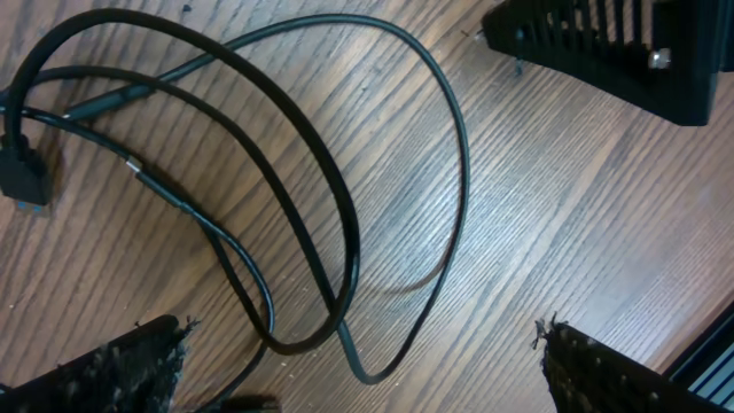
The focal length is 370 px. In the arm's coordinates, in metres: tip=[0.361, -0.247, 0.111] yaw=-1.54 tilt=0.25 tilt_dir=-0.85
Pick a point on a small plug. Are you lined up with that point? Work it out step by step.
Small plug: at (23, 182)
Spot straight below the gripper: (324, 206)
Error right in the picture ≈ -0.134 m
Error up in the picture ≈ 0.021 m
Picture right, in the arm's axes = (cos(yaw), sin(yaw)) = (cos(-1.54), sin(-1.54)) = (0.031, -1.000)
Picture up, in the arm's axes = (-sin(yaw), cos(yaw)) = (1.000, 0.031)
Move = error right × picture right + error up × picture up = -0.134 × (0.031, -1.000) + 0.021 × (1.000, 0.031) = (0.017, 0.135) m
Goal = tip + move = (0.361, -0.247) + (0.017, 0.135) = (0.378, -0.112) m
Length of the move = √(0.017² + 0.135²) = 0.136 m
Lined up (within 0.02 m)? 0.136 ≥ 0.02, so no
